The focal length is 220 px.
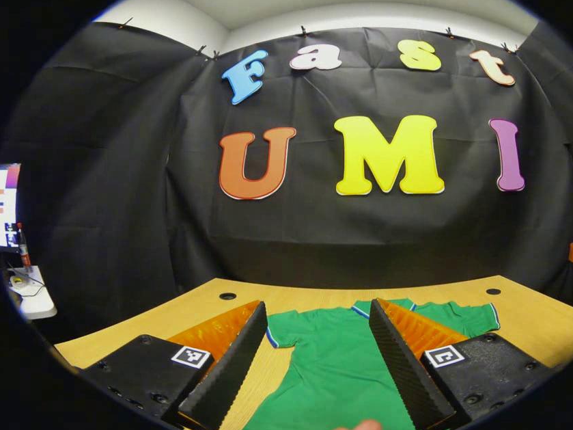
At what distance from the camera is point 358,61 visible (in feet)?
2.158

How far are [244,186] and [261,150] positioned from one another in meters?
0.166

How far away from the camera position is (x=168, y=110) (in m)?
0.807

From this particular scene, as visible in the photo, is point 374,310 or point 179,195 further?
point 179,195

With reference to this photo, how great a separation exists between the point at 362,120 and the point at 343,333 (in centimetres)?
70.6

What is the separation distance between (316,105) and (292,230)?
0.522 meters

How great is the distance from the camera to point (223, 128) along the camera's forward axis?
857 millimetres

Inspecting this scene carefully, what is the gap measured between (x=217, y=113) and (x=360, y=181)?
728 millimetres

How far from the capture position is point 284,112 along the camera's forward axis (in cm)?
76.0

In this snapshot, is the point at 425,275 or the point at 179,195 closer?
the point at 425,275

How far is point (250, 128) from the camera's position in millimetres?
802

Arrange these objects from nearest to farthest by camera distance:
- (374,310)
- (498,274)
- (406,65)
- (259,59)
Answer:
1. (374,310)
2. (498,274)
3. (406,65)
4. (259,59)

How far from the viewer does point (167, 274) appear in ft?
2.537

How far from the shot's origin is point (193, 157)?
0.811m

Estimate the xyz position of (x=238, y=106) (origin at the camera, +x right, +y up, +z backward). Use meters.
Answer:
(-0.234, 0.541, -0.850)

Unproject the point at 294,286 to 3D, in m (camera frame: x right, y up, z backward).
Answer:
(0.019, -0.275, -0.711)

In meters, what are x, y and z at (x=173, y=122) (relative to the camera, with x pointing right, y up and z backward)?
(-0.546, 0.476, -0.836)

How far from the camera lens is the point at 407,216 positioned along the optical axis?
571 mm

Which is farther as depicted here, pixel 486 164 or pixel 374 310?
pixel 486 164

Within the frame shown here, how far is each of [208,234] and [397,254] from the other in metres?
0.661

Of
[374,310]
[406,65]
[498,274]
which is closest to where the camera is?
[374,310]

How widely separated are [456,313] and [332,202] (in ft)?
1.672

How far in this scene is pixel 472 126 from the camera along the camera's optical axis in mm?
468
